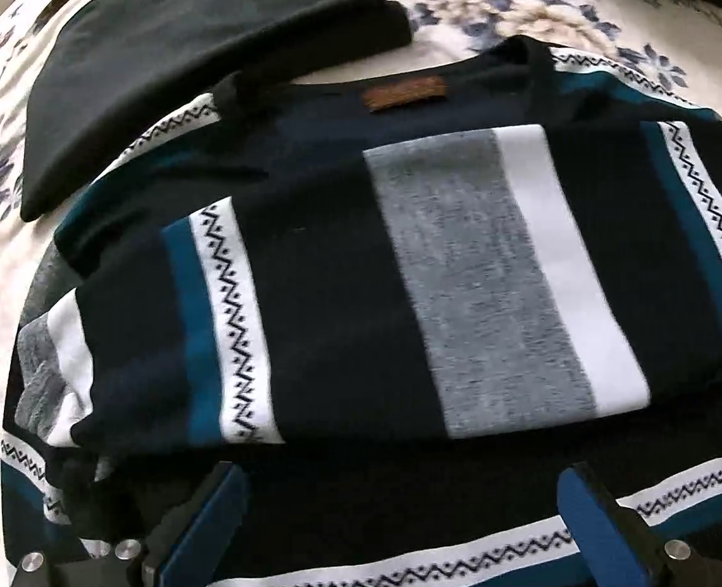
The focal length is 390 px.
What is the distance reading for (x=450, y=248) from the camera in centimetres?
18.1

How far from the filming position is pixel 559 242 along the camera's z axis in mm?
176

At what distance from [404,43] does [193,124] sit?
0.17m

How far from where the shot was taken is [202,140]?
0.24m

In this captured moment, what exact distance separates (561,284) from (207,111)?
244 millimetres

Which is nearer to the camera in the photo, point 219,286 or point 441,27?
point 219,286

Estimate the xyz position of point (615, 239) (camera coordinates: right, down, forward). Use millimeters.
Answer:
(131, -33, 173)

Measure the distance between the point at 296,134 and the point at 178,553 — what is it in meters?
0.23

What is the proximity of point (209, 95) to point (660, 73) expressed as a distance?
35.6 centimetres

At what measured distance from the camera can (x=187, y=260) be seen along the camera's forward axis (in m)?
0.20

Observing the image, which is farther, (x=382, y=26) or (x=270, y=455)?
(x=382, y=26)

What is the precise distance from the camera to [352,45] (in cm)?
25.9

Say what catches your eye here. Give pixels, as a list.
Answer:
- striped sweater (404, 281)
- black garment (202, 34)

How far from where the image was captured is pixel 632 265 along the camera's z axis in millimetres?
169

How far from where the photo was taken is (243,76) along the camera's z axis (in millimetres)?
249

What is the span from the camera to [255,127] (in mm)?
241

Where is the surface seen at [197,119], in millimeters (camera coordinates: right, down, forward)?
(-114, -122, 233)
